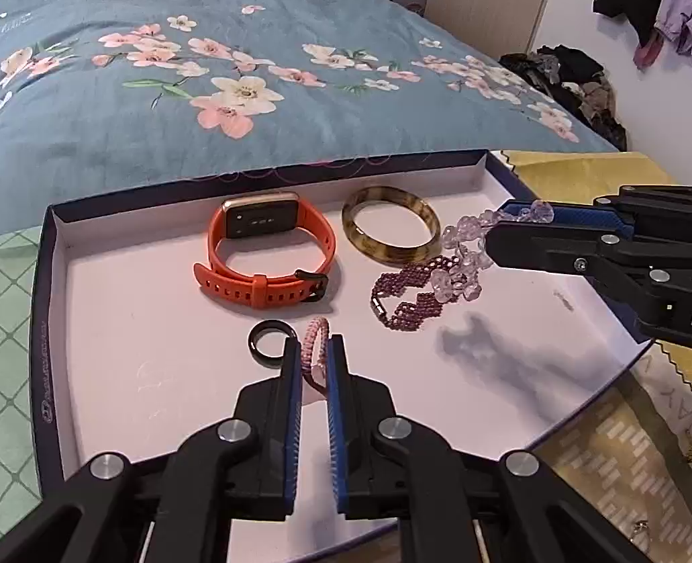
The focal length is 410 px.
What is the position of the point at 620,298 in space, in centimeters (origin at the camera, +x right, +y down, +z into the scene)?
(8.8, 0.8, 11.2)

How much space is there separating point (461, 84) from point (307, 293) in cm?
68.6

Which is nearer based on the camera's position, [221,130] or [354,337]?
[354,337]

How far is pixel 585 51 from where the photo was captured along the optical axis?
140.9 centimetres

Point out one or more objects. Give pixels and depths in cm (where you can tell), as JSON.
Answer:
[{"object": "shallow white tray", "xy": [119, 349], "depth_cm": 16.7}, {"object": "blue flowered cover", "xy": [172, 80], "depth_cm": 43.2}, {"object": "brown bangle", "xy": [390, 224]}, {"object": "pink braided bracelet", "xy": [317, 349]}, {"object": "purple bead bracelet", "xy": [404, 298]}, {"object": "black ring", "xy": [271, 338]}]

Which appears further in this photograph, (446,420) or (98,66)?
(98,66)

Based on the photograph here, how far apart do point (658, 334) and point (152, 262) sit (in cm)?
22.5

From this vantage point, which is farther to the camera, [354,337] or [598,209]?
[354,337]

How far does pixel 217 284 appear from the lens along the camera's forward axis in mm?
188

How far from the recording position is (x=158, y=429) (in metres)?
0.15

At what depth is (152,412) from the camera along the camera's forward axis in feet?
0.50

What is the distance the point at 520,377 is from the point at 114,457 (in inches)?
7.57

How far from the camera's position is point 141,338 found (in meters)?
0.17

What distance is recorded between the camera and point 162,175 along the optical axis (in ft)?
1.20

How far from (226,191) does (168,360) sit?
10.0cm

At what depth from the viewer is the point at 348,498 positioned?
2.81 inches

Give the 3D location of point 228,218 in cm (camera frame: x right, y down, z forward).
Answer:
(-6.1, -3.2, 20.8)

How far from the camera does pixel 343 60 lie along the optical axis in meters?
0.72
